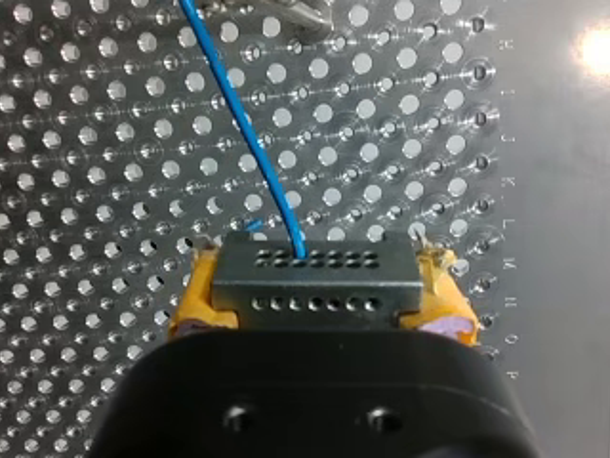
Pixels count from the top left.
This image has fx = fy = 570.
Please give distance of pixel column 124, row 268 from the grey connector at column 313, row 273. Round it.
0.21 meters
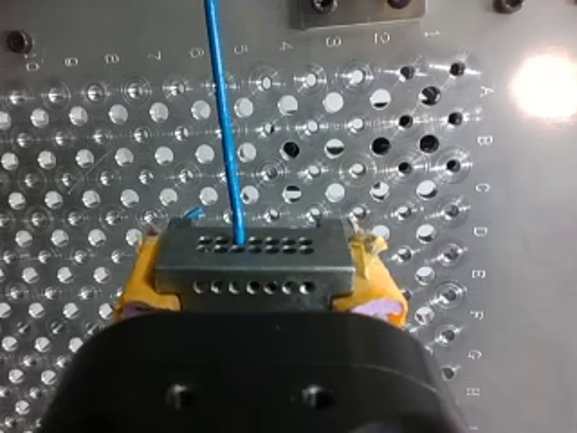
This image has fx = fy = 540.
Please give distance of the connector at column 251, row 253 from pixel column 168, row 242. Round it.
0.02 meters
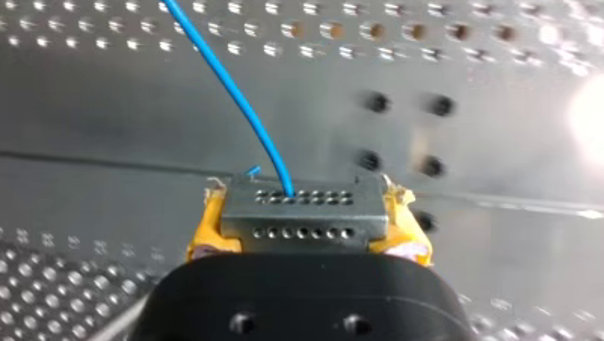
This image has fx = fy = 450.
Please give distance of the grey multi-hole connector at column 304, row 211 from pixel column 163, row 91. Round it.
0.17 meters
